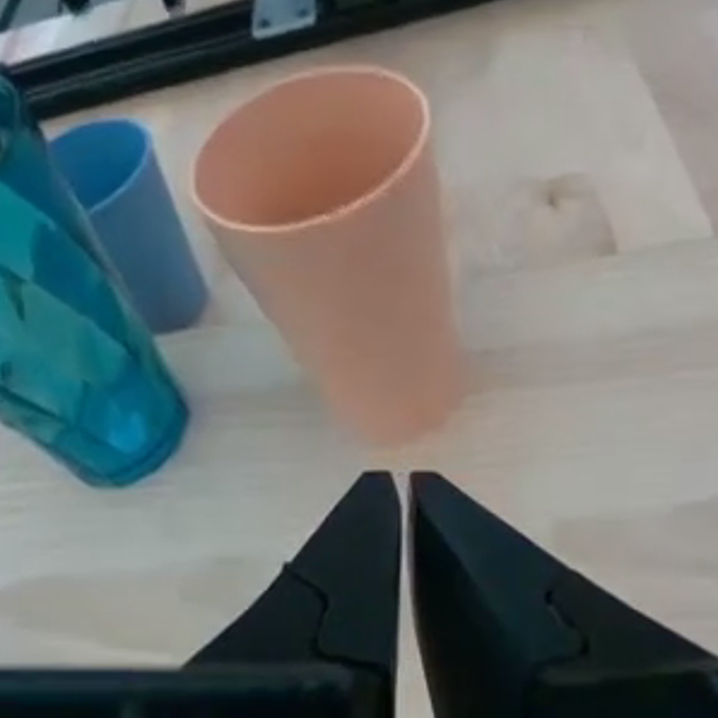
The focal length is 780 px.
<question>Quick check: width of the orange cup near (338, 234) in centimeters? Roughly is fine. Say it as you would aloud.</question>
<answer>seven centimetres</answer>
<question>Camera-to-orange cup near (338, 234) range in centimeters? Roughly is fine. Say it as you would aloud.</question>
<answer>twenty-two centimetres</answer>
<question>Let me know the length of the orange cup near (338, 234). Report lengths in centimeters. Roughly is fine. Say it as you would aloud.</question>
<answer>thirteen centimetres</answer>
